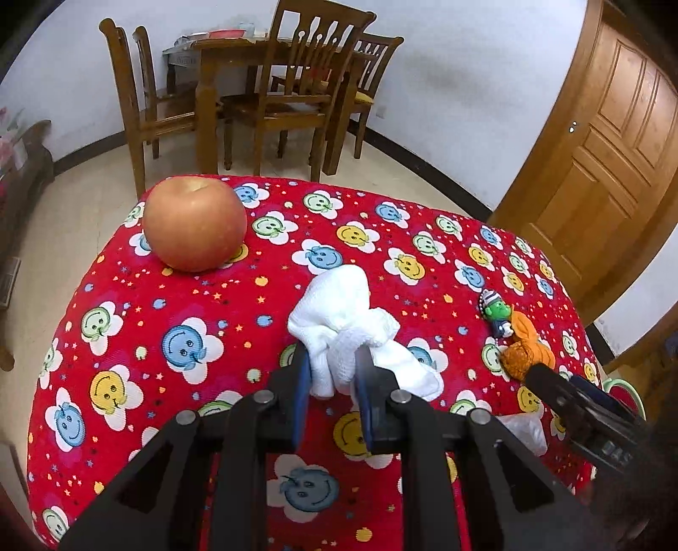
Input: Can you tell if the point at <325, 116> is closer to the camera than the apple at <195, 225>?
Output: no
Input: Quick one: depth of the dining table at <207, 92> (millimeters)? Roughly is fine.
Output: 664
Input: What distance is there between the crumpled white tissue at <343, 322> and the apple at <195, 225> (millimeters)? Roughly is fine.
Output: 107
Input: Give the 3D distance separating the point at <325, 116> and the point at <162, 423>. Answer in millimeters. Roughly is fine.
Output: 1199
